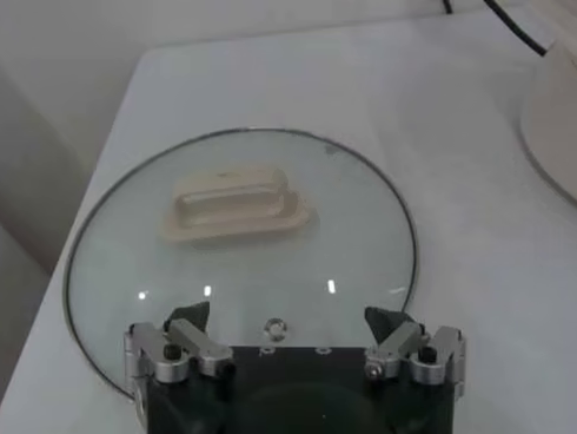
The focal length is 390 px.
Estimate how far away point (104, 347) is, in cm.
26.8
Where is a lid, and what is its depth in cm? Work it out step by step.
Position in the image: (257, 223)
Endpoints: (64, 278), (409, 219)
Size in pixels = sqrt((409 - 64)^2 + (278 - 219)^2) = 350 px
Actual size: about 28.2 cm
Depth = focal length * actual size / size in pixels = 390 * 28.2 / 350 = 31.4 cm
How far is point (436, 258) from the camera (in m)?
0.30
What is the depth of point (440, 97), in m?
0.42
